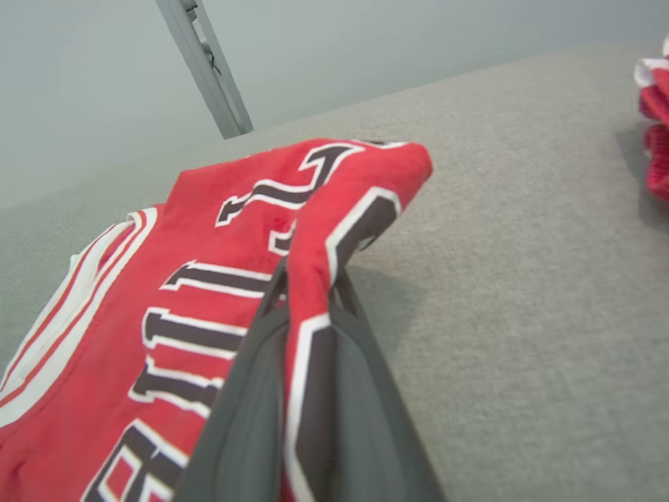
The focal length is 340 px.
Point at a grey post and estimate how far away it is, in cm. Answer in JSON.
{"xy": [204, 66], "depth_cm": 60.9}
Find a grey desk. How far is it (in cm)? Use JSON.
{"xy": [531, 314], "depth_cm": 14.0}
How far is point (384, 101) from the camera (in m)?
0.341
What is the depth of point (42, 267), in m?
0.278
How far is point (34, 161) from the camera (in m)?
0.719
